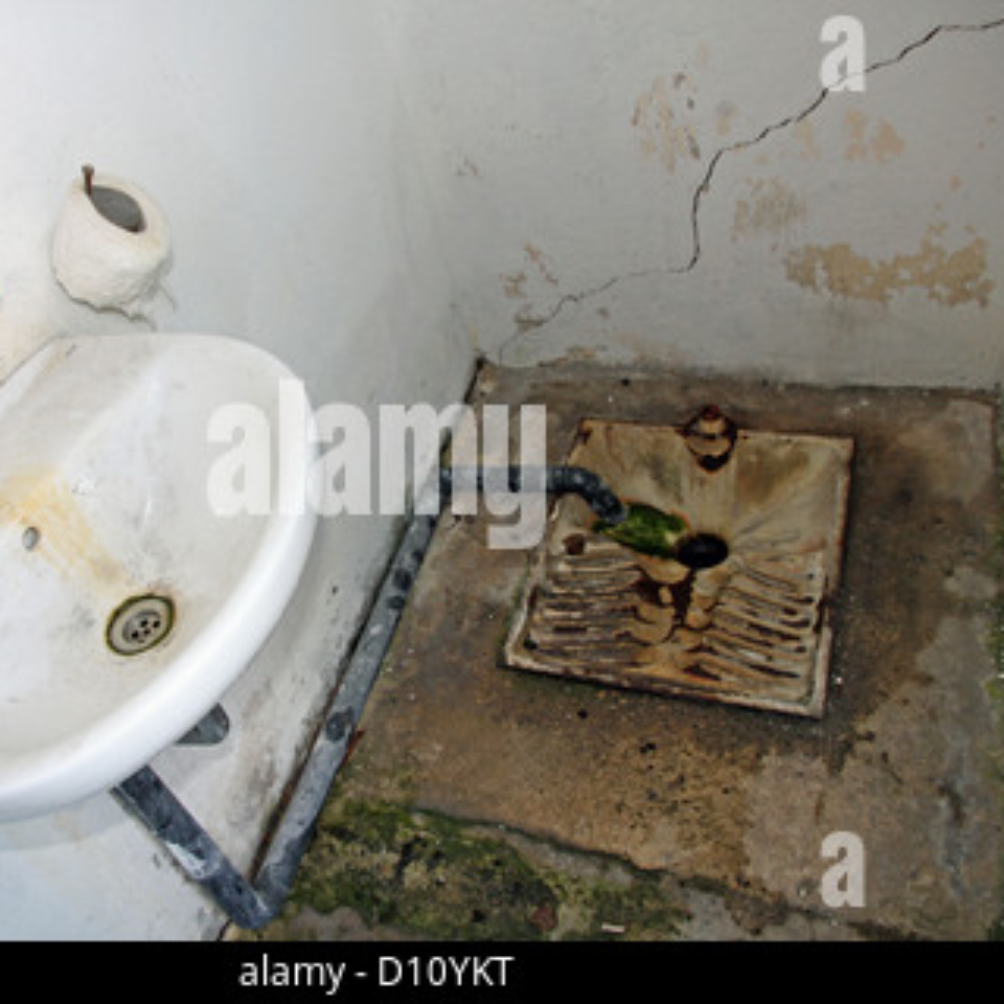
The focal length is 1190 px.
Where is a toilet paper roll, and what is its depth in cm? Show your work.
Location: (111, 252)
Edges: (76, 183), (142, 315)
Apparent size = sqrt((142 - 76)**2 + (315 - 183)**2) = 148 px
Real size ~ 11.8 cm
Depth = focal length * real size / apparent size = 1190 * 11.8 / 148 = 94.9 cm
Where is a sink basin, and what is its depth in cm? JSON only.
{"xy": [51, 588], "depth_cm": 88.6}
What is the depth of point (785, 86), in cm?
125.2
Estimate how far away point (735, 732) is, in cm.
125.6
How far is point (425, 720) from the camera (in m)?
1.361
